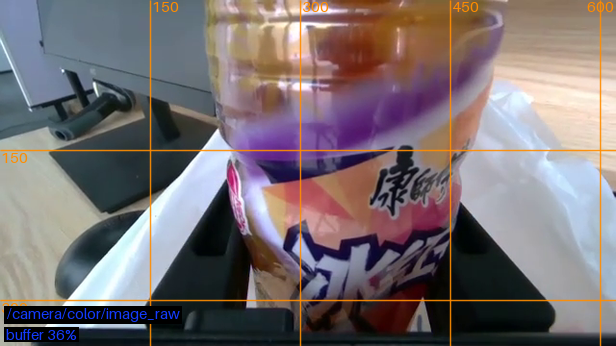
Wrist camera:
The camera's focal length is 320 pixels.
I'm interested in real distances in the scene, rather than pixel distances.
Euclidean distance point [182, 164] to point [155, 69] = 0.09 m
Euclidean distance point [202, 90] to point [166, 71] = 0.05 m
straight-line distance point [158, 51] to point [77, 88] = 0.74 m
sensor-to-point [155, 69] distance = 0.24 m
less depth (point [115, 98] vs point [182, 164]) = Point [182, 164]
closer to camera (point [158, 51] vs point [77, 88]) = Point [158, 51]
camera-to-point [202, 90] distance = 0.20 m
